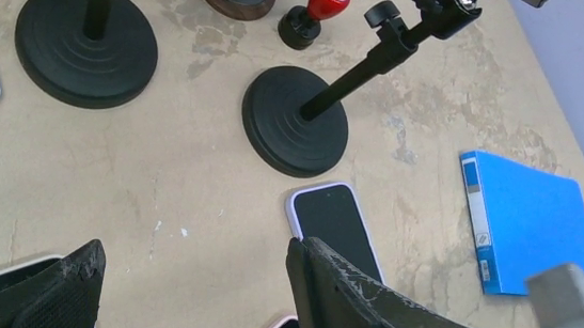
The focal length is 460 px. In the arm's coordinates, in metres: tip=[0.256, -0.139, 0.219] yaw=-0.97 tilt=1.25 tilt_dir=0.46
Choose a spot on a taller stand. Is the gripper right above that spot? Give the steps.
Taller stand: at (295, 118)
Spot straight below the gripper: (102, 308)
Error right in the image ≈ 0.153 m
Error up in the image ≈ 0.175 m
Image right, in the arm's axes = (cos(yaw), sin(yaw)) = (cos(-0.97), sin(-0.97)) = (0.565, -0.825)
Image up, in the arm's axes = (-sin(yaw), cos(yaw)) = (0.825, 0.565)
Move = error right * image right + error up * image up = 0.153 * (0.565, -0.825) + 0.175 * (0.825, 0.565) = (0.231, -0.027) m
New position = tip + move = (0.256, -0.139) + (0.231, -0.027) = (0.487, -0.166) m
Distance to move = sqrt(0.231^2 + (-0.027)^2) = 0.233 m
Lined up (within 0.02 m)? 0.233 >= 0.02, so no
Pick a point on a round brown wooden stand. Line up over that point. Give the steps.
Round brown wooden stand: at (245, 5)
Spot straight below the gripper: (102, 308)
Error right in the image ≈ 0.103 m
Error up in the image ≈ 0.290 m
Image right, in the arm's axes = (cos(yaw), sin(yaw)) = (cos(-0.97), sin(-0.97)) = (0.565, -0.825)
Image up, in the arm's axes = (-sin(yaw), cos(yaw)) = (0.825, 0.565)
Move = error right * image right + error up * image up = 0.103 * (0.565, -0.825) + 0.290 * (0.825, 0.565) = (0.297, 0.079) m
New position = tip + move = (0.256, -0.139) + (0.297, 0.079) = (0.553, -0.060) m
Distance to move = sqrt(0.297^2 + 0.079^2) = 0.307 m
Lined up already (within 0.02 m)? 0.307 >= 0.02, so no
